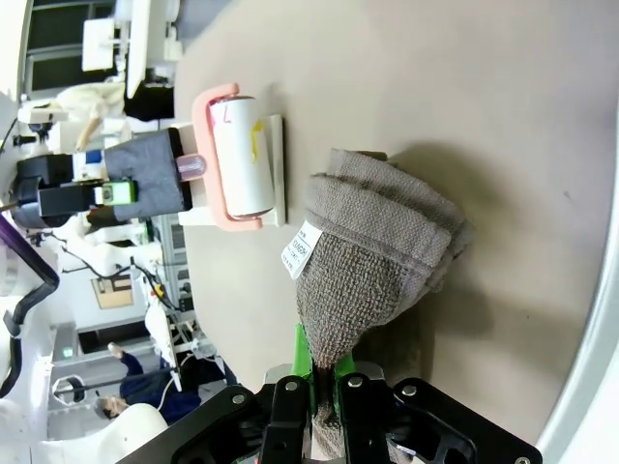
Between the surface at (356, 337) and the surface at (507, 85), the one that lies farther from the camera is the surface at (507, 85).
Ranking the towel at (372, 262) and the surface at (368, 145) by depth, the farther comes out as the surface at (368, 145).
The distance from the camera to the surface at (503, 130) comes out to 14.9 cm.
Relative to the camera, the surface at (385, 286) sits at a depth of 11.7 cm.
The surface at (577, 415) has a depth from the camera of 11.3 cm.
